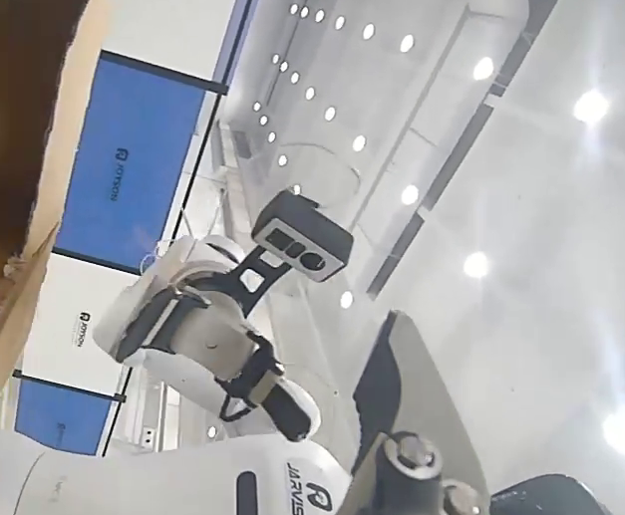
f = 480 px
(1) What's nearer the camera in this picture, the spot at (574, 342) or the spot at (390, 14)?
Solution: The spot at (574, 342).
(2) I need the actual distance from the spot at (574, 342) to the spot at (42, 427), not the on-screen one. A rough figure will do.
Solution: Around 5.1 metres.
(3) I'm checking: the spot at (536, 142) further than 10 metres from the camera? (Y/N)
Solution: N.
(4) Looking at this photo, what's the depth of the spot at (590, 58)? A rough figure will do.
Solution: Around 5.9 metres.
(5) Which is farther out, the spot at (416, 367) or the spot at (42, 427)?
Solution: The spot at (42, 427).
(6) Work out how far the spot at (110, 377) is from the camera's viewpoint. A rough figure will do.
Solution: Around 3.8 metres.
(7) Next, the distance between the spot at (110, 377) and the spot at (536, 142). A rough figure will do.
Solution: Around 5.2 metres.
